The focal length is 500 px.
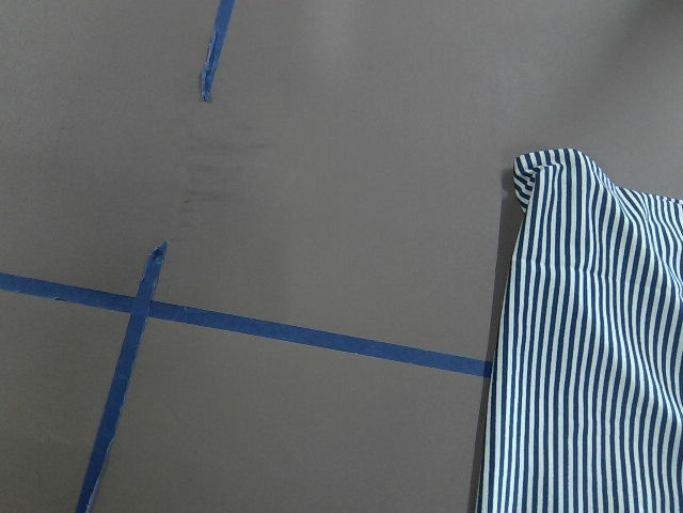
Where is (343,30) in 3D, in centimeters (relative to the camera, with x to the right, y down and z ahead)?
(0.1, -16.8, 36.5)

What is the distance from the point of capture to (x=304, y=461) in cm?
28.5

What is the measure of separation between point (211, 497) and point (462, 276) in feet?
0.658

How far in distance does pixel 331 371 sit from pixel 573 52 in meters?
0.305

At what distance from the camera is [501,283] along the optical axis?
1.080ft

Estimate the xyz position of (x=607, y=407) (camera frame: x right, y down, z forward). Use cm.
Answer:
(16.7, 9.3, 31.2)

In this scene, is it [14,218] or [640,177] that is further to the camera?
[640,177]

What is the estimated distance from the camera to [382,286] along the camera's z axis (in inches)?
12.50

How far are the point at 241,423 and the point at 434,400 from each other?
116 mm

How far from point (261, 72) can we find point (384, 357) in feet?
0.697

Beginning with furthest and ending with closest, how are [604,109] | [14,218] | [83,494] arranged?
[604,109], [14,218], [83,494]

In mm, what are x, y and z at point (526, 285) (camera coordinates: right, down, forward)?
(121, 17, 325)

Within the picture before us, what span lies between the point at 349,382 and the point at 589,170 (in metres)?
0.215

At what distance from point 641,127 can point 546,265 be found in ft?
0.479

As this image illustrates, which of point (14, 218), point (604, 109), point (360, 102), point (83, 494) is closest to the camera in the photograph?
point (83, 494)

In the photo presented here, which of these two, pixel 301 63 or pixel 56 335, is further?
pixel 301 63

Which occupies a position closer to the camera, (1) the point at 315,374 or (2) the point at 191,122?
(1) the point at 315,374

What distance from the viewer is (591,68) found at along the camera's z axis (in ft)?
1.253

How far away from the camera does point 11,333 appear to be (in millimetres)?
285

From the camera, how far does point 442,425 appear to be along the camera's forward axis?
0.982 feet

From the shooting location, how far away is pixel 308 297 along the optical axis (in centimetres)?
31.0

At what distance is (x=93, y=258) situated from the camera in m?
0.301

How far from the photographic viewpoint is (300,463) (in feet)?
0.934
